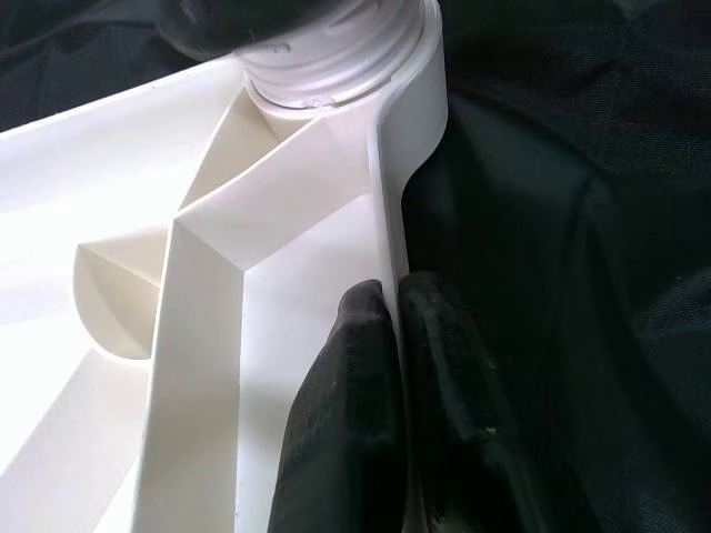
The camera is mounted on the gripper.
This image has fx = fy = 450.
Q1. In this picture, how far from the camera is the leg socket? If it isn't there, say 'n/a'.
A1. Around 10.6 centimetres

Q2. Roughly how far is the surface at (629, 86) from the surface at (507, 220) in the actual scene?
A2. Around 4.8 centimetres

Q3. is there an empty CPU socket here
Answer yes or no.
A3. No

Q4. The surface at (276, 245) further away than the surface at (400, 333)? Answer yes or no.
A4. Yes

